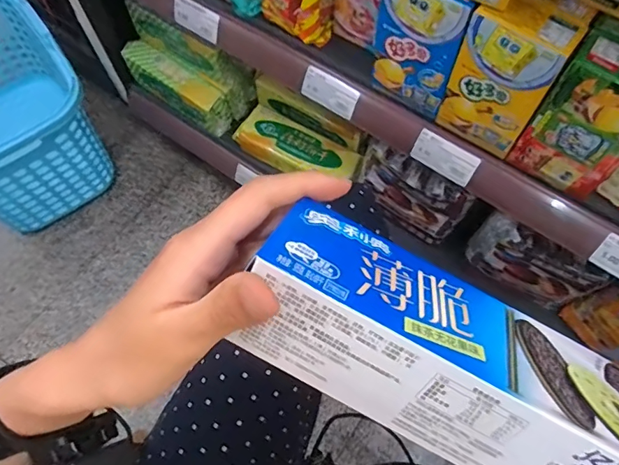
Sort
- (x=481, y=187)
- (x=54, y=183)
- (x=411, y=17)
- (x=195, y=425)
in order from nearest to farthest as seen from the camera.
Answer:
1. (x=195, y=425)
2. (x=411, y=17)
3. (x=481, y=187)
4. (x=54, y=183)

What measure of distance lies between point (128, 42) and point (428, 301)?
87.5 cm

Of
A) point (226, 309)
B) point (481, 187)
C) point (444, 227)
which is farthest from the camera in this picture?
point (444, 227)

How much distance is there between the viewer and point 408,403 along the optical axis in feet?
0.587

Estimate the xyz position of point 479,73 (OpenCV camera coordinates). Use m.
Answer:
(0.165, -0.153, 0.462)

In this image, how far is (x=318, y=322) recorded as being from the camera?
0.172 m

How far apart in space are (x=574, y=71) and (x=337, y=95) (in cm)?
27.2

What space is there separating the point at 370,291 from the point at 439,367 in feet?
0.121

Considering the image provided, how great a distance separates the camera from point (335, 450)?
0.752 meters

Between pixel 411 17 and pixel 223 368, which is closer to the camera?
pixel 223 368

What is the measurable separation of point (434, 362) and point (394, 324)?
0.020 meters

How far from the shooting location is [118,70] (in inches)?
35.85

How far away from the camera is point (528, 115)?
1.543ft

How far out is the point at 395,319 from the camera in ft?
0.555

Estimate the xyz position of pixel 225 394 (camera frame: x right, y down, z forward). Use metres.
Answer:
(-0.070, 0.135, 0.380)

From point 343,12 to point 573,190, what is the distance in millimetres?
333

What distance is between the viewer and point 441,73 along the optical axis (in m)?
0.491

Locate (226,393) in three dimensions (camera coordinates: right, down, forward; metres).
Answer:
(-0.069, 0.134, 0.380)

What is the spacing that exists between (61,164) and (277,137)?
0.382 m

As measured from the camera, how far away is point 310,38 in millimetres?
592

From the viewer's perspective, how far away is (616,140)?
42.1cm

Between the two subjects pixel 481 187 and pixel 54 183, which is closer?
pixel 481 187

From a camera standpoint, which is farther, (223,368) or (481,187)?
(481,187)
